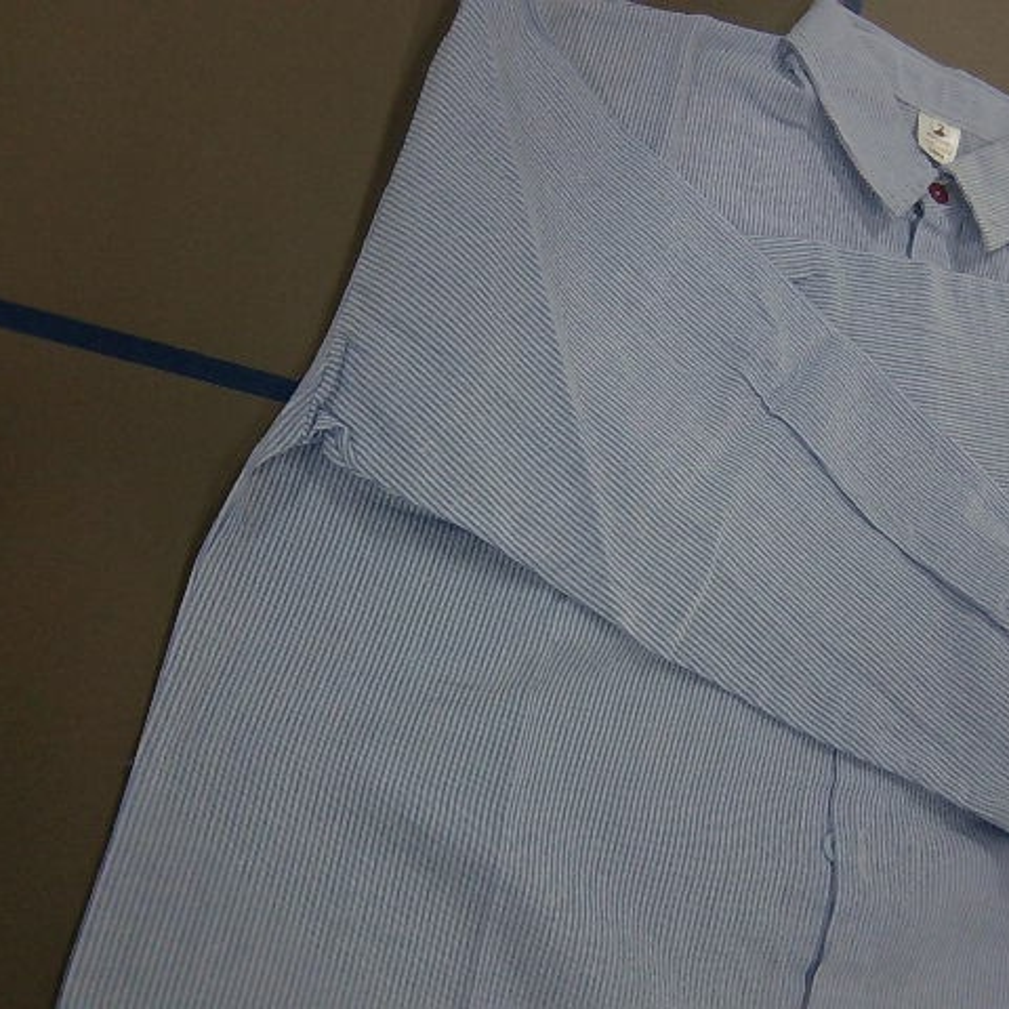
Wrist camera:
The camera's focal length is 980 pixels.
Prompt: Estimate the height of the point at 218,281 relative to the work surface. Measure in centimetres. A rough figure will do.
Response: 0 cm

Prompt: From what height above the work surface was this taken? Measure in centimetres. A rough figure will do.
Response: 37 cm

